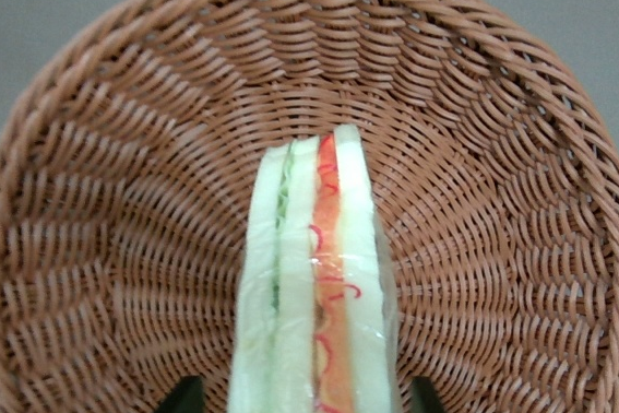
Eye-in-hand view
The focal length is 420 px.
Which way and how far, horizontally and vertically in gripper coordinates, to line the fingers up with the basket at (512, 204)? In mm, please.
Right 99 millimetres, up 68 millimetres.

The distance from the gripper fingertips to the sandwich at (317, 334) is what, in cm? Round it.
4 centimetres.

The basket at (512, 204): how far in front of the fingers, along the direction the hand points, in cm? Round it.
6 centimetres.

